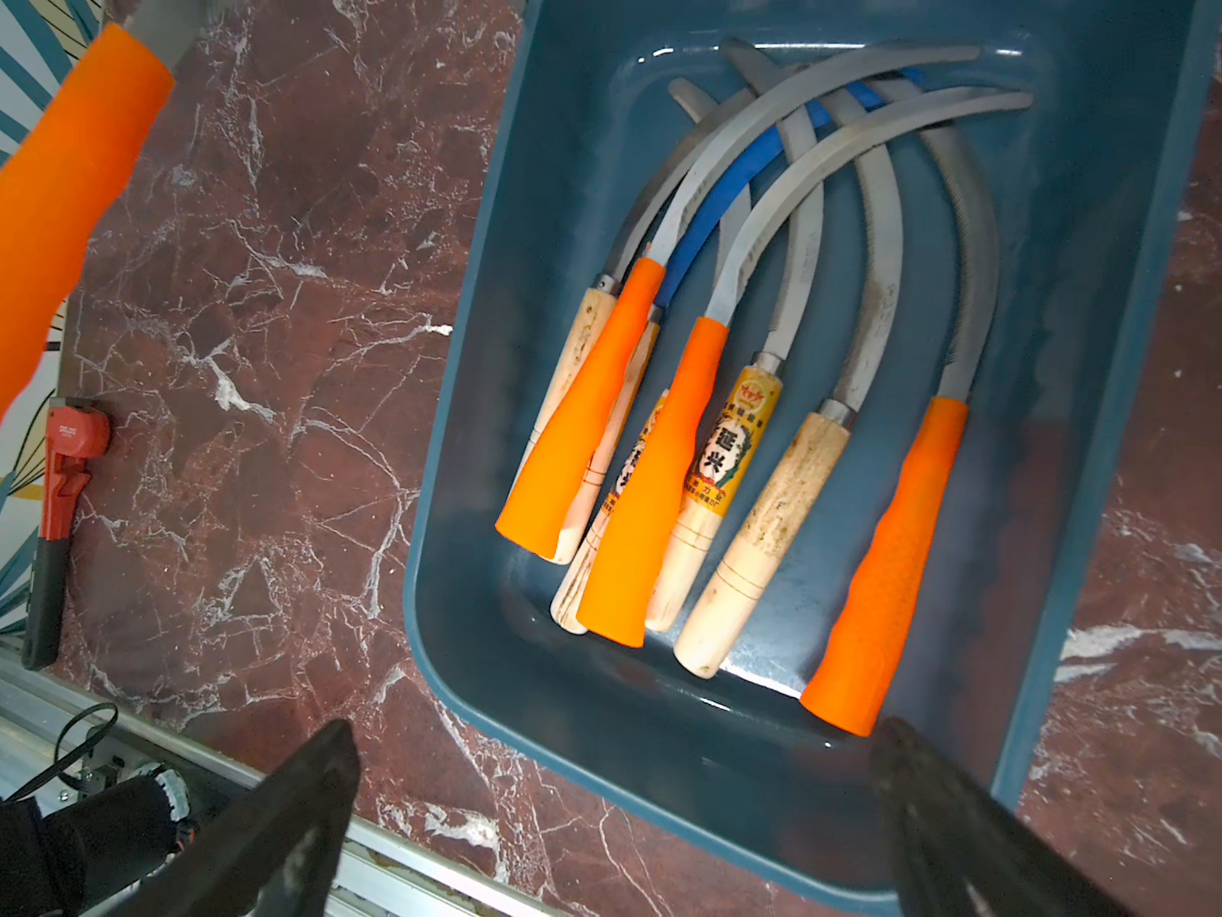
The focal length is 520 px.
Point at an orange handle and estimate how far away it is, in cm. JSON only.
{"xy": [845, 695], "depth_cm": 22.8}
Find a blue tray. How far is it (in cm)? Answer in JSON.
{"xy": [712, 756], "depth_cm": 23.5}
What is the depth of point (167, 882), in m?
0.061
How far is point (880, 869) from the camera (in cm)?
18.5
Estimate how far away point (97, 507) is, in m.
0.444
